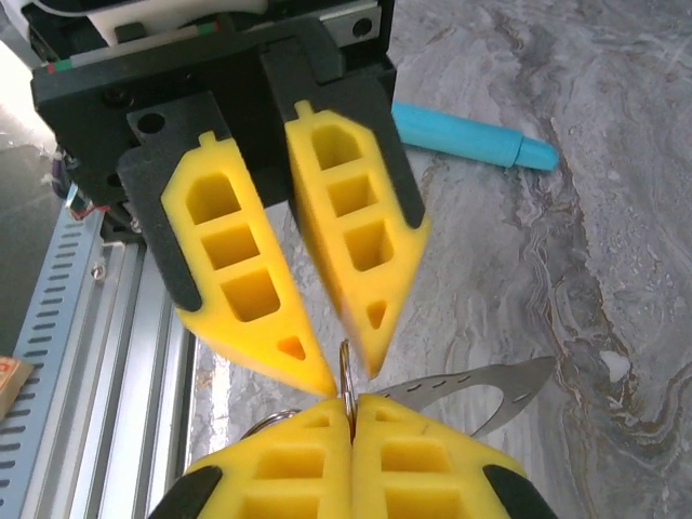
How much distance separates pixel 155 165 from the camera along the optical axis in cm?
9.4

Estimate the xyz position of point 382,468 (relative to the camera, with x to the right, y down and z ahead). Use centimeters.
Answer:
(0.5, 3.3, 6.7)

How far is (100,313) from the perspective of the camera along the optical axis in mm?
330

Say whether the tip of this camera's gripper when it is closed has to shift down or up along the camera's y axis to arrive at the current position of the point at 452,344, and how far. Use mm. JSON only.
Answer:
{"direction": "down", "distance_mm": 25}

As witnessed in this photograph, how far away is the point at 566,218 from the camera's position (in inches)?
13.83

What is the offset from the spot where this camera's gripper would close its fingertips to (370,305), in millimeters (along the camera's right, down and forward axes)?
(4, -25, 3)

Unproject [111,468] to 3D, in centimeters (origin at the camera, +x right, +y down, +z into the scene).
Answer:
(-15.2, 13.5, 27.0)

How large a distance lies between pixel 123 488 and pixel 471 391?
232 millimetres

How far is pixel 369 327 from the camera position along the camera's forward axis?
96 mm

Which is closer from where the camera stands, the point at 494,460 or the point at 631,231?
the point at 494,460

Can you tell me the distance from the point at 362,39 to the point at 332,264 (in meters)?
0.07

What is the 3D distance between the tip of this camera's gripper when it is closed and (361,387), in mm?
202

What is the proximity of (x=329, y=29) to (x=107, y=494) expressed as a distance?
0.29m

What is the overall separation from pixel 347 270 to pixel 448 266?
0.25 m

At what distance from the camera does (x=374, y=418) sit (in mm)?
81

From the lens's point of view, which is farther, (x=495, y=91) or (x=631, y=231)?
(x=495, y=91)

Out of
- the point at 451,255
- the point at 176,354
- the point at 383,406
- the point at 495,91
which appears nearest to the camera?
the point at 383,406

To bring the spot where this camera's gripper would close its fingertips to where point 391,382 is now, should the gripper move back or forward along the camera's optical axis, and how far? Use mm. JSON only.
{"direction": "forward", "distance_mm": 195}

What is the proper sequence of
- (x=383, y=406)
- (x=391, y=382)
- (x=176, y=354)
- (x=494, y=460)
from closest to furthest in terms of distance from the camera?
(x=494, y=460), (x=383, y=406), (x=391, y=382), (x=176, y=354)

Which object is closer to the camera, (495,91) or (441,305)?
(441,305)

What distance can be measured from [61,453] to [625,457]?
360 mm

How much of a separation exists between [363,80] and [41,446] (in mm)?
320

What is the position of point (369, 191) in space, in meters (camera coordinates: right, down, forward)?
(0.005, -0.017, 0.103)

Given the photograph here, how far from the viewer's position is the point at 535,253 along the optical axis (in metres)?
0.34

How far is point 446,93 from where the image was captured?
0.45m

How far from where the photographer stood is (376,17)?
122mm

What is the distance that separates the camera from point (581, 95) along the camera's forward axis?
17.00 inches
